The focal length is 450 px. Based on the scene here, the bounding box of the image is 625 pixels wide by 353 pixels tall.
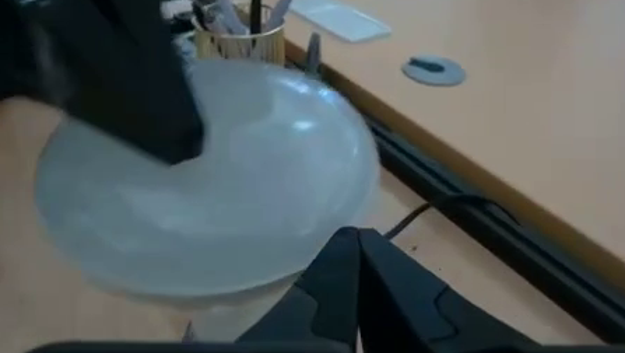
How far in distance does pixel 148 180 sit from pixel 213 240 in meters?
0.028

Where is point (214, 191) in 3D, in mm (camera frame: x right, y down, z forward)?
(-28, 4, 131)

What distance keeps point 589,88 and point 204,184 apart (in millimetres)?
539

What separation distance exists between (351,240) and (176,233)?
5.3 centimetres

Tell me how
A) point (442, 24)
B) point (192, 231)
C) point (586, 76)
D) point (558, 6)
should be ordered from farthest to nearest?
1. point (558, 6)
2. point (442, 24)
3. point (586, 76)
4. point (192, 231)

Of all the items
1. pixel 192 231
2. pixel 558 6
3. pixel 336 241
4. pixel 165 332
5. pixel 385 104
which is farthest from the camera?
pixel 558 6

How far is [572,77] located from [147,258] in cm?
57.3

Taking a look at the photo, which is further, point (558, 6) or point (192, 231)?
point (558, 6)

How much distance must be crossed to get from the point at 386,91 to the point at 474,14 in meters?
0.299

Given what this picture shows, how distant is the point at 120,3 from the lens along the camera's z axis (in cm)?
10.7

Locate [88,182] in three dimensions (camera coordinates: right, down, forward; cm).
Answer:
(-6.3, 0.2, 12.8)

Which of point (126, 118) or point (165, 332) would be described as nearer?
point (126, 118)

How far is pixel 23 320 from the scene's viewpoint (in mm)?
272

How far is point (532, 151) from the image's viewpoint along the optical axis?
0.425m

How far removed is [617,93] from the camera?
52.2 centimetres

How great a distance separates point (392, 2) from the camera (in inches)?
28.38

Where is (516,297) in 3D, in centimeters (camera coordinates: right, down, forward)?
(13.5, 8.0, 30.1)

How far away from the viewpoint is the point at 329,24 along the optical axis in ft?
2.092

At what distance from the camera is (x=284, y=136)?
5.62 inches

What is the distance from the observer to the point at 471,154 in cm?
41.7

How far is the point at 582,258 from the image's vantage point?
34.3 cm
